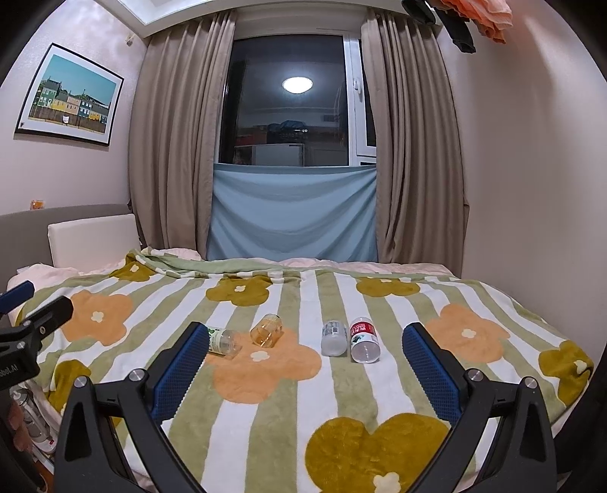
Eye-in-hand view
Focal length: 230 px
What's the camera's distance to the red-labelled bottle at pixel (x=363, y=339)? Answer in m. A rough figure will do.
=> Approximately 0.44 meters.
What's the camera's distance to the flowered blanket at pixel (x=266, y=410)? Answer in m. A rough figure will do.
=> Approximately 0.31 meters.
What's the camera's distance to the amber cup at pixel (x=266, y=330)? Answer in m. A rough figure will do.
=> Approximately 0.53 meters.
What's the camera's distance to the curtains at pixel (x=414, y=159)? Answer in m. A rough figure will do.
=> Approximately 1.24 meters.
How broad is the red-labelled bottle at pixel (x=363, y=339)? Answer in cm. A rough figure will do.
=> Around 6 centimeters, I'd say.
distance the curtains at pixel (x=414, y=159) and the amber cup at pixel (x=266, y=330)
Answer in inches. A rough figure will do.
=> About 52 inches, straight-line.
